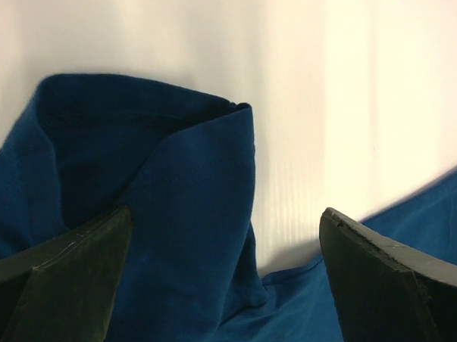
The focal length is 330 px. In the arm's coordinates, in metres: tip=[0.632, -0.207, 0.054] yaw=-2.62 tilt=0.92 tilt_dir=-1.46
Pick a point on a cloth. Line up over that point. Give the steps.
Cloth: at (136, 143)
Spot straight below the gripper: (210, 212)
Error right in the image ≈ -0.034 m
Error up in the image ≈ 0.033 m
Image right, in the arm's axes = (cos(yaw), sin(yaw)) = (cos(-2.62), sin(-2.62)) = (-0.867, -0.498)
Image up, in the arm's axes = (-sin(yaw), cos(yaw)) = (0.498, -0.867)
Move = error right × image right + error up × image up = -0.034 × (-0.867, -0.498) + 0.033 × (0.498, -0.867) = (0.046, -0.012) m
Target = tip + move = (0.632, -0.207) + (0.046, -0.012) = (0.678, -0.219) m
Length of the move = √(0.046² + (-0.012)²) = 0.048 m
Already lined up (within 0.02 m)? 0.048 ≥ 0.02, so no
